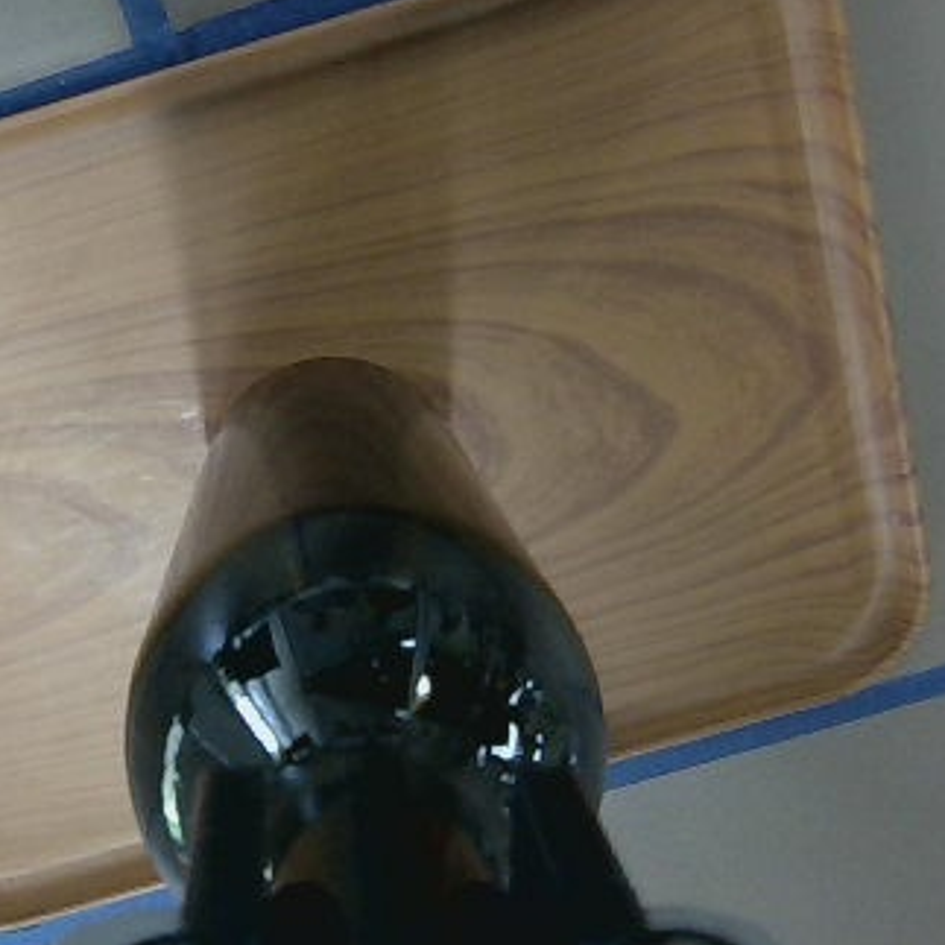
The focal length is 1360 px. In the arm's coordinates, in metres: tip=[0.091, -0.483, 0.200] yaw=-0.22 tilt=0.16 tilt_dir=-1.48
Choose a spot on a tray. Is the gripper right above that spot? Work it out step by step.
Tray: at (557, 185)
Where the gripper would land: (379, 812)
Offset right in the image ≈ 0.069 m
Offset up in the image ≈ 0.049 m
Image right, in the arm's axes = (cos(yaw), sin(yaw)) = (cos(-0.22), sin(-0.22)) = (0.976, -0.218)
Image up, in the arm's axes = (-sin(yaw), cos(yaw)) = (0.218, 0.976)
Move = offset right * image right + offset up * image up = 0.069 * (0.976, -0.218) + 0.049 * (0.218, 0.976) = (0.078, 0.033) m
Target = tip + move = (0.091, -0.483) + (0.078, 0.033) = (0.169, -0.450) m
Distance to move = sqrt(0.078^2 + 0.033^2) = 0.085 m
Lined up (within 0.02 m)? 0.085 >= 0.02, so no
